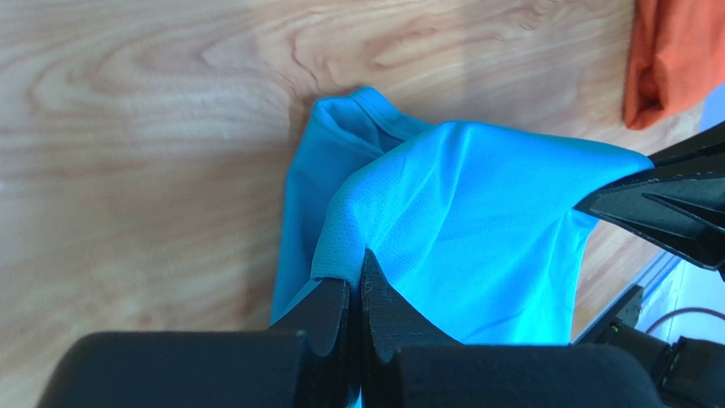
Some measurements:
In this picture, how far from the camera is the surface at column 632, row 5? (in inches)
around 13.8 in
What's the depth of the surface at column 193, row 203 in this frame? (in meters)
around 0.166 m
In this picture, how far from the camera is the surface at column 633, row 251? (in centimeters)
around 52.1 cm
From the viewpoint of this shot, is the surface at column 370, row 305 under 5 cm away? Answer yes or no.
no
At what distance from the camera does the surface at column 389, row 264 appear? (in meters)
around 0.170 m
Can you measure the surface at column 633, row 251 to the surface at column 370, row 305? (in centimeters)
around 55.5 cm
